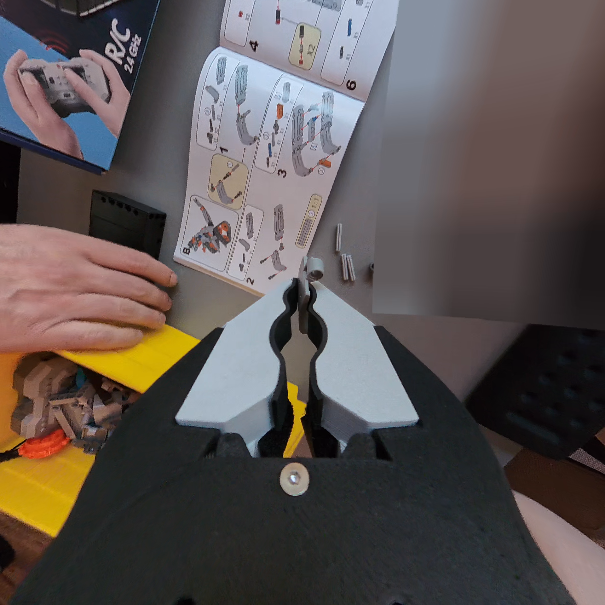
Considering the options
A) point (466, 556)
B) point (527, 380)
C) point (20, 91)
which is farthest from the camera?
point (527, 380)

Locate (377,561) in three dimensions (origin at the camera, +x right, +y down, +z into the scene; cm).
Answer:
(1.2, 4.1, 4.0)

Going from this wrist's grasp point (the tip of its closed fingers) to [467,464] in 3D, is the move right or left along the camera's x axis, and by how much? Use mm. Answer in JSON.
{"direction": "right", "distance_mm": 37}

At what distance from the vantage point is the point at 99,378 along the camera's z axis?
0.264 meters

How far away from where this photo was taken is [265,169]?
0.211m

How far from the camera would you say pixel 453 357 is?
24.1 cm

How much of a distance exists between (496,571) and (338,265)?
209 mm

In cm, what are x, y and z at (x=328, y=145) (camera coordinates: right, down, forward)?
(2.0, -12.0, 19.4)

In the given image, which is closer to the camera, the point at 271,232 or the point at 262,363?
the point at 262,363

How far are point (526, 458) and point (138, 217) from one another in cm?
55.1

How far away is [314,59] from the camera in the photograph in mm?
190

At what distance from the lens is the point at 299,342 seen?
26.2 centimetres

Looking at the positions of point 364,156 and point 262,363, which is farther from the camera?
point 364,156

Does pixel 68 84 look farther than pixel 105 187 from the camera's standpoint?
No

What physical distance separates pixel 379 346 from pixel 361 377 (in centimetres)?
1.6

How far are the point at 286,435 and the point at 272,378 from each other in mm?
179

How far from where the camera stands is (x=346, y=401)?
6.9 centimetres

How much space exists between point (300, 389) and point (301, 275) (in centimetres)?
18.6

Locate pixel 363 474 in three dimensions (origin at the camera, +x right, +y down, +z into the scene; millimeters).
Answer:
(12, 34, 51)

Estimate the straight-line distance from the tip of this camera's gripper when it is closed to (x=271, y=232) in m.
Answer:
0.098

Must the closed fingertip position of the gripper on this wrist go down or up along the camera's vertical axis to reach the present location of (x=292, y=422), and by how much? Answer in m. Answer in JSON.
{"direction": "down", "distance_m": 0.119}

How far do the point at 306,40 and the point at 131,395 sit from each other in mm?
345

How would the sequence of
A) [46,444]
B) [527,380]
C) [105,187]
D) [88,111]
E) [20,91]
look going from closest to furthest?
[20,91] < [88,111] < [527,380] < [105,187] < [46,444]

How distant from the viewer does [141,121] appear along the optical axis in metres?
0.225

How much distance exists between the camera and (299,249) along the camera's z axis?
23.4 cm

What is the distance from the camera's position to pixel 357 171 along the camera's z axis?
0.692 feet

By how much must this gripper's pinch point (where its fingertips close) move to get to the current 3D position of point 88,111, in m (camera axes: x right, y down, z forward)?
(-0.156, -0.125, 0.032)
